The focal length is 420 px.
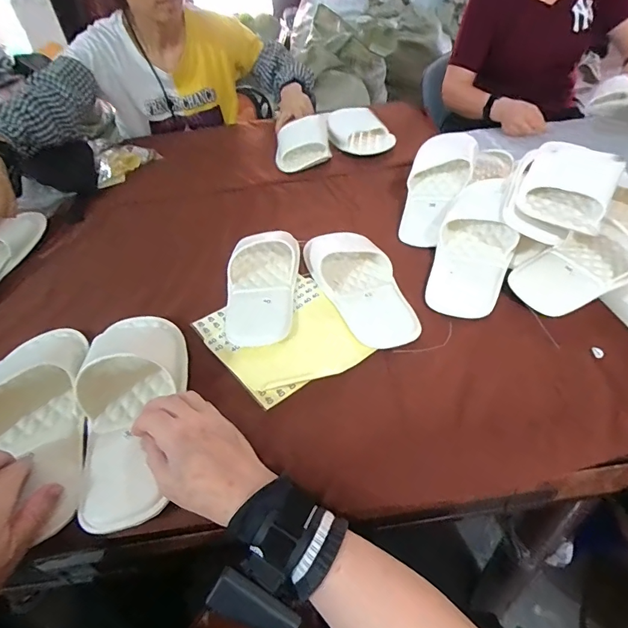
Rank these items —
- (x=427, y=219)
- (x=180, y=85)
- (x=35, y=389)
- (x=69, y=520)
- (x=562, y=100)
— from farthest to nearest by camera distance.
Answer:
(x=562, y=100) > (x=180, y=85) > (x=427, y=219) > (x=35, y=389) > (x=69, y=520)

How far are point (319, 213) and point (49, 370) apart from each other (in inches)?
17.14

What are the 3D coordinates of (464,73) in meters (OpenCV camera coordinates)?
(0.459, -0.737, 1.278)

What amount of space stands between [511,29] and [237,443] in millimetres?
1406

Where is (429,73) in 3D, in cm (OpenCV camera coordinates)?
(39.5, -82.0, 142.6)

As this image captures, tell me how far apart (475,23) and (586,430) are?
4.202 ft

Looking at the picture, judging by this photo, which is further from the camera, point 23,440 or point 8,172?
point 8,172

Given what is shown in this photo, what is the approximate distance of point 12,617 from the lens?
469 millimetres

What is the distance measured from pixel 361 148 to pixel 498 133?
1.827 ft

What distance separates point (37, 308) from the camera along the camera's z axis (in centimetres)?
60.2

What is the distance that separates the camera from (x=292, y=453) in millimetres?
395

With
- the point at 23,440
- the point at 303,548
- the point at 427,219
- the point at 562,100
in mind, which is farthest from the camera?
the point at 562,100

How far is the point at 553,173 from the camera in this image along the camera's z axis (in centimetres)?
50.1

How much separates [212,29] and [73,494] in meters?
1.017

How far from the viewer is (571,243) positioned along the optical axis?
1.817 feet

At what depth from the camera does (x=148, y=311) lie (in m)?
0.555

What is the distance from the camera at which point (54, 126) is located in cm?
78.0

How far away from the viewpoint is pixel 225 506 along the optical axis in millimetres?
319

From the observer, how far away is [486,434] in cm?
39.4

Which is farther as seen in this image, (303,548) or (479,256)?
(479,256)

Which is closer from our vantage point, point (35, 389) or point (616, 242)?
point (35, 389)

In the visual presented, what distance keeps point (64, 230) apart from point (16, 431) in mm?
406

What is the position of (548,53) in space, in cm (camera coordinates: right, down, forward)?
(68.8, -76.4, 122.5)
